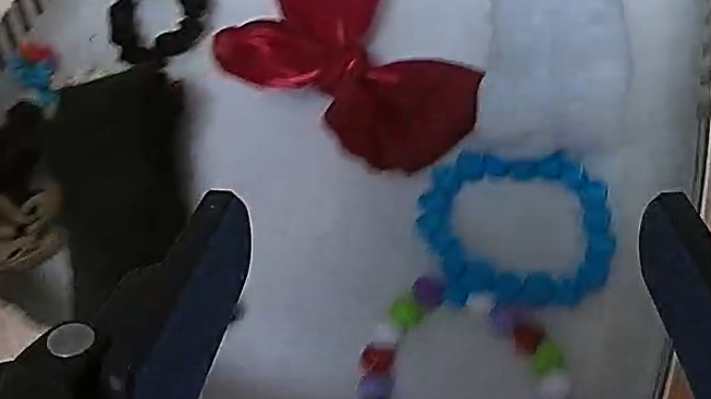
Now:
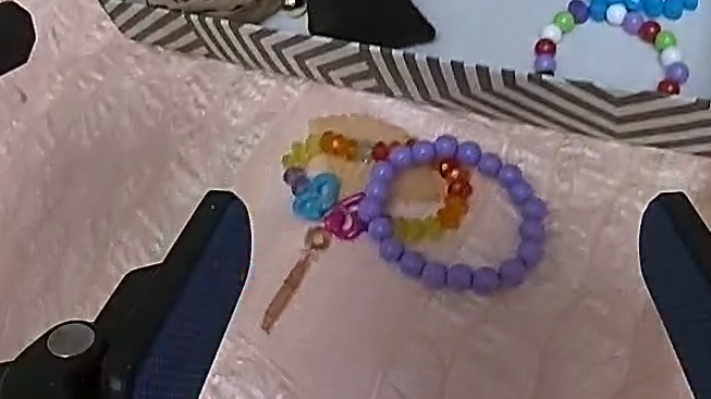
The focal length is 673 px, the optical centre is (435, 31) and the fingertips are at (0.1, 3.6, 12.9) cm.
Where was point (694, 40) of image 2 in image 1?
[595, 340]
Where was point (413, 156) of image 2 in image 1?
out of view
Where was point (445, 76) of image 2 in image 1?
out of view
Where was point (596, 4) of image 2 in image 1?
[451, 287]
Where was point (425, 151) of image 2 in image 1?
out of view
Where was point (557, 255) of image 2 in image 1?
out of view
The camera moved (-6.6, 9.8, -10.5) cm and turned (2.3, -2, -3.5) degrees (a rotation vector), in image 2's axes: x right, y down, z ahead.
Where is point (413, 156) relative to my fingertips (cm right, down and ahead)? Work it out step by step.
Same point in image 1: out of view, so can't triangulate
Depth ≈ 25.9 cm
Right of the camera = (x - centre x) * depth / focal length = (413 - 435) * 25.9 / 673 = -0.8 cm
Down from the camera = (y - centre y) * depth / focal length = (156 - 31) * 25.9 / 673 = 4.8 cm
From the fingertips = (right, down, depth) - fingertips = (-0.8, 4.8, 25.9) - (0.1, 3.6, 12.9) = (-0.9, 1.2, 13.0) cm
If I closed now, would that point be between the fingertips? no
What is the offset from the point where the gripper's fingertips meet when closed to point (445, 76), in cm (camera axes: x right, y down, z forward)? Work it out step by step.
Same point in image 1: out of view, so can't triangulate
Depth ≈ 26.2 cm
Right of the camera = (x - centre x) * depth / focal length = (445 - 435) * 26.2 / 673 = 0.4 cm
Down from the camera = (y - centre y) * depth / focal length = (76 - 31) * 26.2 / 673 = 1.8 cm
From the fingertips = (right, down, depth) - fingertips = (0.4, 1.8, 26.2) - (0.1, 3.6, 12.9) = (0.3, -1.8, 13.3) cm
If I closed now, would that point be between the fingertips? no
